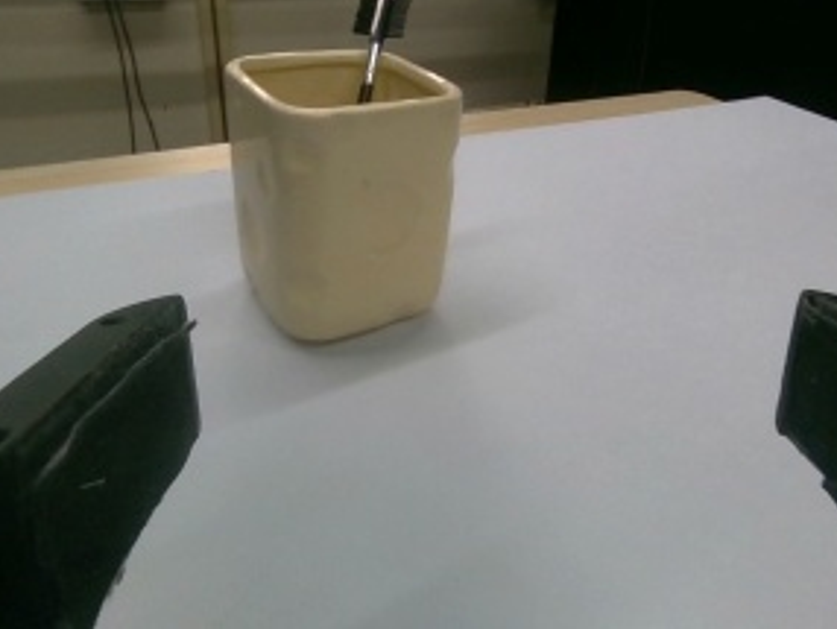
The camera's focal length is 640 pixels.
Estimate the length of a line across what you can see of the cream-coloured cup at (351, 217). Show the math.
True size ≈ 13.3 cm
Opposite edges: (341, 49), (359, 333)
Apparent size = sqrt((359 - 341)^2 + (333 - 49)^2) = 285 px
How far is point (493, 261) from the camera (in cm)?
36.2
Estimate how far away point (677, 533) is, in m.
0.219
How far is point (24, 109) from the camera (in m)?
1.276
